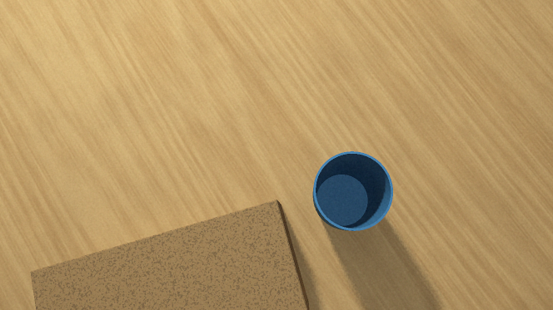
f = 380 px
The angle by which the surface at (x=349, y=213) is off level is 0°.
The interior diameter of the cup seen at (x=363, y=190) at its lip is 5.0 centimetres.
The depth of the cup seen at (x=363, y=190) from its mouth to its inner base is 7.9 centimetres.
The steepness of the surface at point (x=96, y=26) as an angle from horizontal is 0°.
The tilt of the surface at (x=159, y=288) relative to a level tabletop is 0°.
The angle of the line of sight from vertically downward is 12°.
